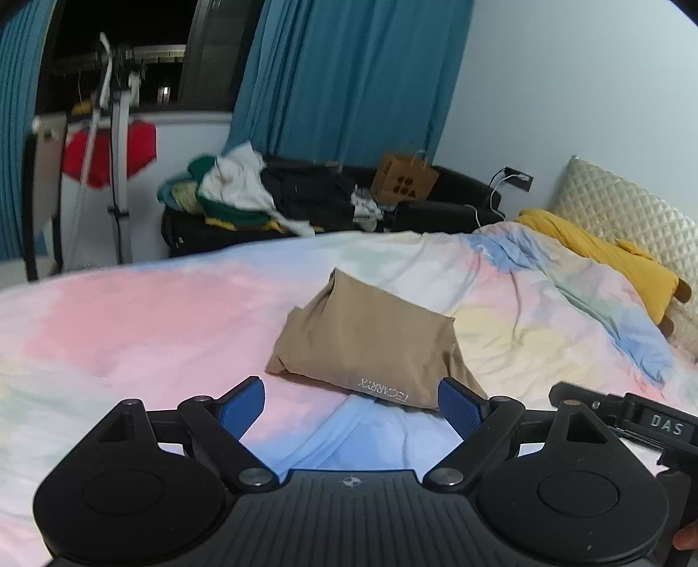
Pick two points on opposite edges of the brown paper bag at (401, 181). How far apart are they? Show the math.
Real span ≈ 32.1 cm
Edge pixels: (376, 171), (430, 193)
Apparent span = √((430 - 376)² + (193 - 171)²) = 58 px
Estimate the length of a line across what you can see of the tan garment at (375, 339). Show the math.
Real span ≈ 24.6 cm
Edge pixels: (287, 317), (463, 361)
Apparent span = √((463 - 287)² + (361 - 317)²) = 181 px
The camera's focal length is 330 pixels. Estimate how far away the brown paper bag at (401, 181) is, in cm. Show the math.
Distance from the camera = focal length × real span / apparent span = 330 × 32.1 / 58 = 182.6 cm
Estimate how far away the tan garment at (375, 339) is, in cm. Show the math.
Distance from the camera = focal length × real span / apparent span = 330 × 24.6 / 181 = 44.9 cm
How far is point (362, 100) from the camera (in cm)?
152.1
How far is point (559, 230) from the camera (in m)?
1.096
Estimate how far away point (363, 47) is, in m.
1.319
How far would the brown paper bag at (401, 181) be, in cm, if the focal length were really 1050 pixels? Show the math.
Distance from the camera = focal length × real span / apparent span = 1050 × 32.1 / 58 = 581.1 cm
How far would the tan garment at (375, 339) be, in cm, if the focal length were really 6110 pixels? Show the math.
Distance from the camera = focal length × real span / apparent span = 6110 × 24.6 / 181 = 830.4 cm
